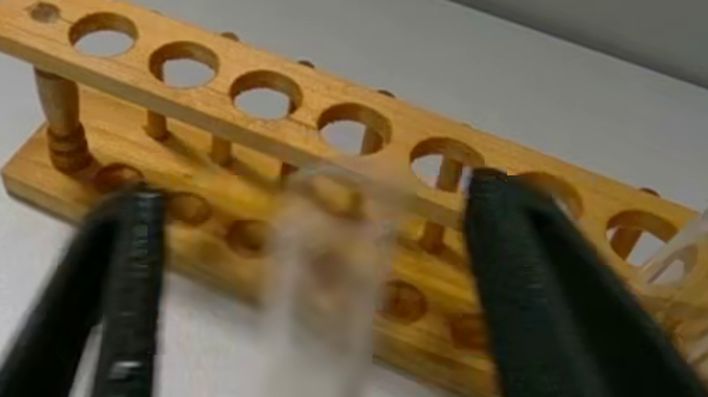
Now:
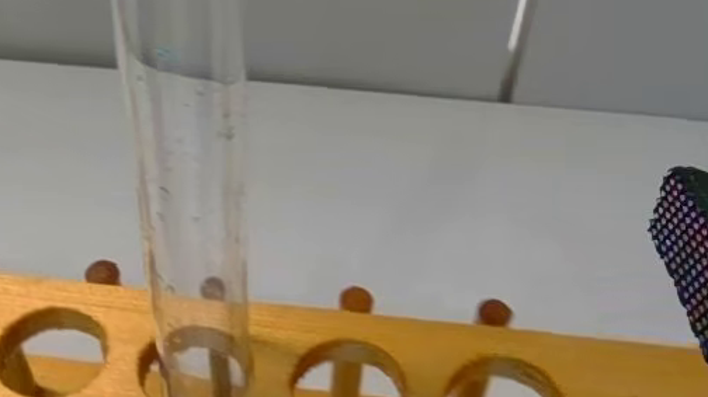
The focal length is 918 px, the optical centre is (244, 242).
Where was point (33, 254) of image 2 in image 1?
hidden
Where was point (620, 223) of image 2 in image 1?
out of view
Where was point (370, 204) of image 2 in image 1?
out of view
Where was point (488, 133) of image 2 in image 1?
out of view
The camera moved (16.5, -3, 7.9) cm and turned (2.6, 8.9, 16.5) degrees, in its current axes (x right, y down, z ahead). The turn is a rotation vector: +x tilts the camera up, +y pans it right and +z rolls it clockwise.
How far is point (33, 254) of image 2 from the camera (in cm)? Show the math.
Same point in image 1: hidden, so can't triangulate
Depth by eye ≈ 31.6 cm
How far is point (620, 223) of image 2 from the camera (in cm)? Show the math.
Same point in image 1: out of view, so can't triangulate
Depth by eye ≈ 32.0 cm
